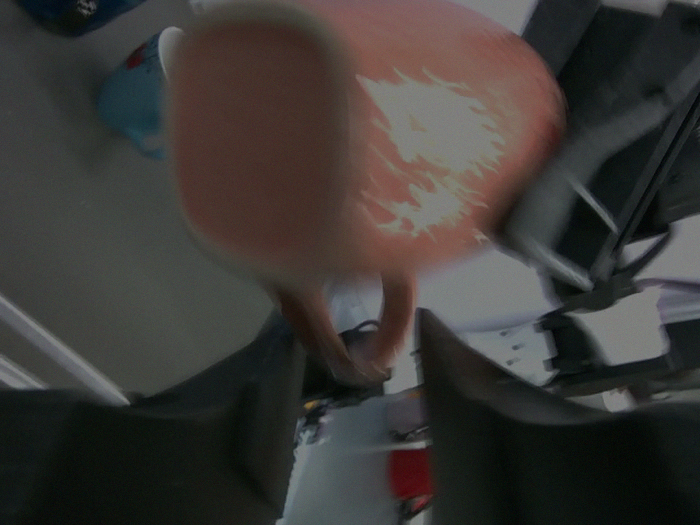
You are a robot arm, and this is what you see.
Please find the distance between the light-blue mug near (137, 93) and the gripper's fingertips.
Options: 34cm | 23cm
34cm

